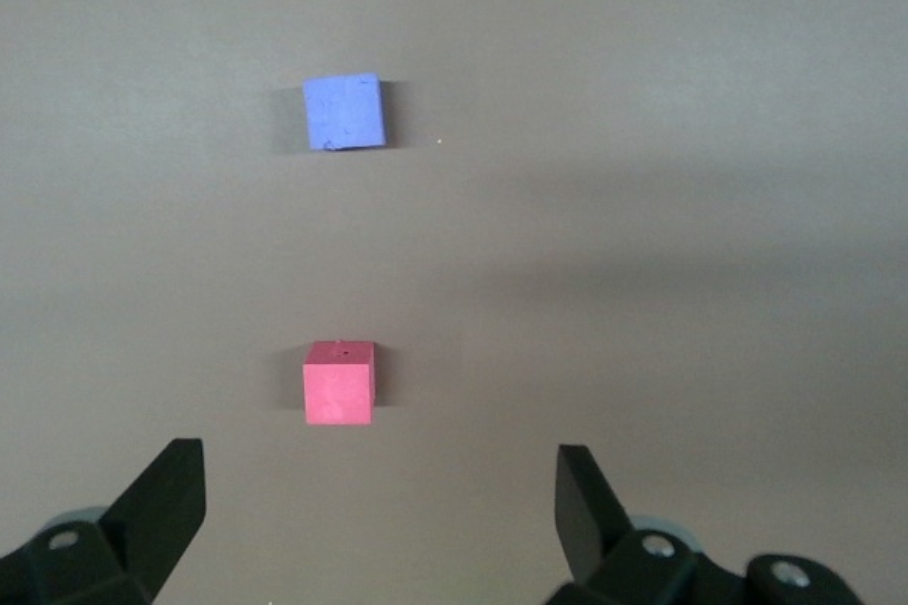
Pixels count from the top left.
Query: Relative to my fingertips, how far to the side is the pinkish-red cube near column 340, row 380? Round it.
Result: Something like 6cm left.
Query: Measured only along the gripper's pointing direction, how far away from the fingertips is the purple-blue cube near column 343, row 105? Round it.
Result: 35cm more.
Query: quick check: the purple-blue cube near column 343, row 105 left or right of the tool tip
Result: Left for the purple-blue cube near column 343, row 105.
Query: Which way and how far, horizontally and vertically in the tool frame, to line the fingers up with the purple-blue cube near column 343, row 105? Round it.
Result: Shift 5cm left and 15cm up.
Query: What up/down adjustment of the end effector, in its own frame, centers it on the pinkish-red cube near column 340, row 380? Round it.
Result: The gripper should go 9cm down.
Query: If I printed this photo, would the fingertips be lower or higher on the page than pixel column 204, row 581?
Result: The fingertips are higher in the photo.
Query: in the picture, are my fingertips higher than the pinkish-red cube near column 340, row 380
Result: No.
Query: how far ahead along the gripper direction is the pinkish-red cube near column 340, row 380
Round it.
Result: Approx. 37cm.
